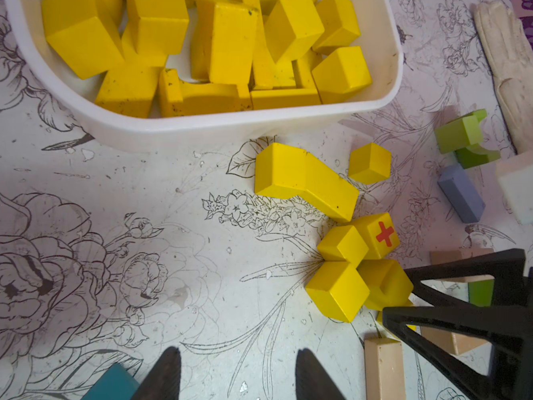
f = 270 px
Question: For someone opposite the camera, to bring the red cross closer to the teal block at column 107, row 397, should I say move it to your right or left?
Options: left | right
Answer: right

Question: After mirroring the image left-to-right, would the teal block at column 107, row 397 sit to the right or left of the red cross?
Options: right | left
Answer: right

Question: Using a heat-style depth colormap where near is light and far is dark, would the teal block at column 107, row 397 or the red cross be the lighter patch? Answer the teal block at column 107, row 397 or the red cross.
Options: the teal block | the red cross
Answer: the teal block

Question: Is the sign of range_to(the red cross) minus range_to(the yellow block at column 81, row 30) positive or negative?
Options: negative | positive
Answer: positive

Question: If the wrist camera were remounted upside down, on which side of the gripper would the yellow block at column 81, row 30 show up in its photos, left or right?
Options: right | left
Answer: right

